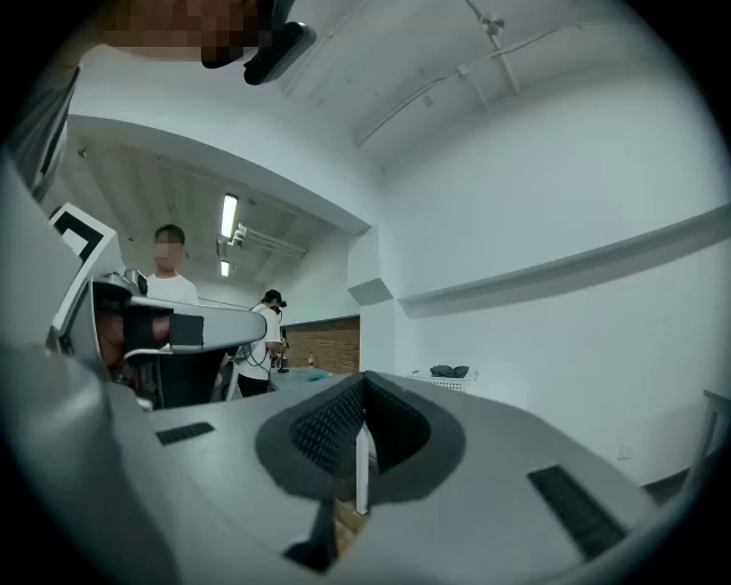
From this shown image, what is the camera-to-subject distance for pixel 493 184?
87.9cm

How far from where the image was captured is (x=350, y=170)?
1.411 meters

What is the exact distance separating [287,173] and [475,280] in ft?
4.476

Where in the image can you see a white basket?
[451,385]

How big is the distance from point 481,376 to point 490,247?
2.549 feet

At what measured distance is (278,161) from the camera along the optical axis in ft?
3.031

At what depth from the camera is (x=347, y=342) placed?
189.6cm

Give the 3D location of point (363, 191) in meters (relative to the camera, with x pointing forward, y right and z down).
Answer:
(1.482, -0.012, -0.918)

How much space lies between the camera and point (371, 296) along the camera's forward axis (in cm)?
140.6

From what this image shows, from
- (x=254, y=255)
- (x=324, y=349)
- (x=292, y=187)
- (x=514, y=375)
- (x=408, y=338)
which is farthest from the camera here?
(x=254, y=255)

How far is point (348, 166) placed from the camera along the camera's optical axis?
1.415 m

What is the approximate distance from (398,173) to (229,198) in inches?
86.37

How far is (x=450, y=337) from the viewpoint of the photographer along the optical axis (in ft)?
3.541

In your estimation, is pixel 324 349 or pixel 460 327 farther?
pixel 324 349

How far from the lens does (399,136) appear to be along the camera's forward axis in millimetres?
1407

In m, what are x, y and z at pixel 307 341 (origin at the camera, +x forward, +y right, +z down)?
(2.617, -0.914, 0.820)

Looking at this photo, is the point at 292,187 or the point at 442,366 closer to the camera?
the point at 442,366

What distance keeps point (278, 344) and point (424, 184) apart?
77.01 inches
